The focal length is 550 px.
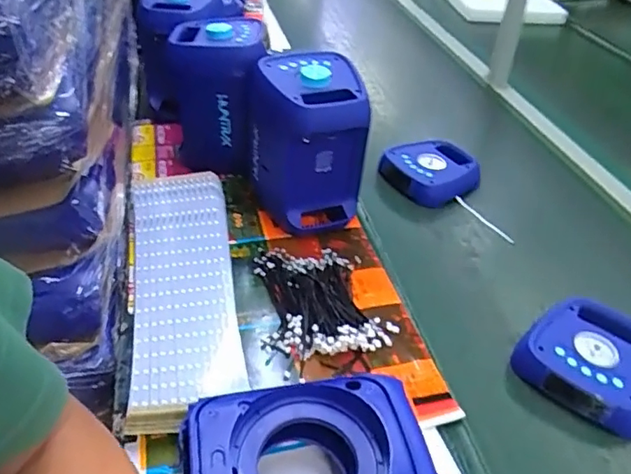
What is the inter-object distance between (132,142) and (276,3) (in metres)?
1.107

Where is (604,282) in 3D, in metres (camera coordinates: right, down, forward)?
(0.513, 0.080, 0.986)

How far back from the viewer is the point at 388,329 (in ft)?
2.438

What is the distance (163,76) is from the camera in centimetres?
99.0

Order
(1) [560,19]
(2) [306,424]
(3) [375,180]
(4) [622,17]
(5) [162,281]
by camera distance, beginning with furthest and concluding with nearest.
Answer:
(4) [622,17] > (1) [560,19] > (3) [375,180] > (5) [162,281] > (2) [306,424]

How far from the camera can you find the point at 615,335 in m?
0.726

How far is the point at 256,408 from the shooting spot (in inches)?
21.52

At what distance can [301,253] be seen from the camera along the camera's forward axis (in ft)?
2.771

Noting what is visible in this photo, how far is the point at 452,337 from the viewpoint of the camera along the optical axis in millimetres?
938

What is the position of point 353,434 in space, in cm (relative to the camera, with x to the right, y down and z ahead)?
(3.7, 19.4, 54.7)

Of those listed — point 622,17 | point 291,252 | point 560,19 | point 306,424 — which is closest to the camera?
point 306,424

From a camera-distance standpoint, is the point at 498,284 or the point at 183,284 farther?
the point at 498,284

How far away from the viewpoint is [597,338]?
2.357 ft

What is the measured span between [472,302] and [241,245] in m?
0.388

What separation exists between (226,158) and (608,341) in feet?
2.056

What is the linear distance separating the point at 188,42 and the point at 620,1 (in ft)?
4.948

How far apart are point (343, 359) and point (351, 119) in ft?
1.045

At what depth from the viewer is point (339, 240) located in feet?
2.846

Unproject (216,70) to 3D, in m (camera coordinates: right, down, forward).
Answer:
(-0.154, -0.258, 0.835)

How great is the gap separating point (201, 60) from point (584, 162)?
2.475 feet

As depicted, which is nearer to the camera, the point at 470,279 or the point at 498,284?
the point at 470,279

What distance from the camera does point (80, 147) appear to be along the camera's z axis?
0.577 m

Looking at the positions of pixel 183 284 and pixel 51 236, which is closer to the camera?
pixel 51 236
